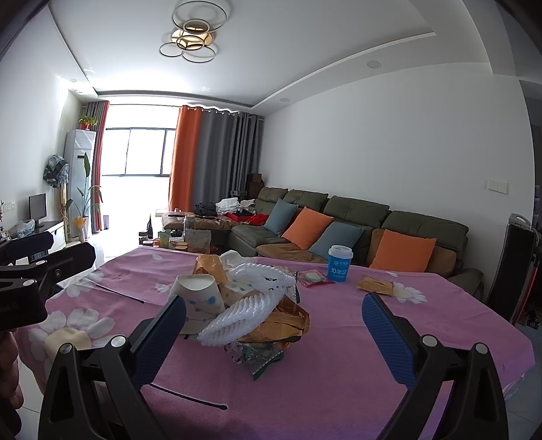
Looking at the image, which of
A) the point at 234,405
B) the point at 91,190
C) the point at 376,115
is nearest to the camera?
the point at 234,405

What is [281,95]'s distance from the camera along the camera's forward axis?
2.781 m

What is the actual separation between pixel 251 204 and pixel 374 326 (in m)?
3.138

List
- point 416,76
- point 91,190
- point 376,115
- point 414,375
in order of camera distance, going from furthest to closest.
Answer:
1. point 91,190
2. point 376,115
3. point 416,76
4. point 414,375

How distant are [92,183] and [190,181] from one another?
5.633ft

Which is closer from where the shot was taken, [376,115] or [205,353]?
[205,353]

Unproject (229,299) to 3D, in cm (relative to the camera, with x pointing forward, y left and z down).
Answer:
(26.0, 5.4, 10.2)

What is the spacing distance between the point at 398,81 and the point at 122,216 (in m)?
4.623

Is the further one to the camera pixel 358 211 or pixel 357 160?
pixel 357 160

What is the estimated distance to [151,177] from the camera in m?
3.593

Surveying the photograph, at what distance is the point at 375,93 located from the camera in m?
1.757

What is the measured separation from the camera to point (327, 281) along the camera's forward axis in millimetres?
444

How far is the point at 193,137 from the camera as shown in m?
3.323

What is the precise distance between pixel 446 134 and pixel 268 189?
2453 millimetres

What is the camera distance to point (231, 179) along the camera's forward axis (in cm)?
378.2

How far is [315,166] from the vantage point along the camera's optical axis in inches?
100.63

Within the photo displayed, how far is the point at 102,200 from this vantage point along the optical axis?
8.829 feet

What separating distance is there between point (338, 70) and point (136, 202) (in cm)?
387.6

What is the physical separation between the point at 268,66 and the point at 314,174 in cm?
149.0

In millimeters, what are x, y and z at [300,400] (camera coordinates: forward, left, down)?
(150, -27, 170)

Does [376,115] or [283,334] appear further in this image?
[376,115]

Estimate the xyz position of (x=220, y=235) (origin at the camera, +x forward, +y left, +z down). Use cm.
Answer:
(246.7, 58.8, 17.6)

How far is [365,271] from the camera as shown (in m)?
0.520
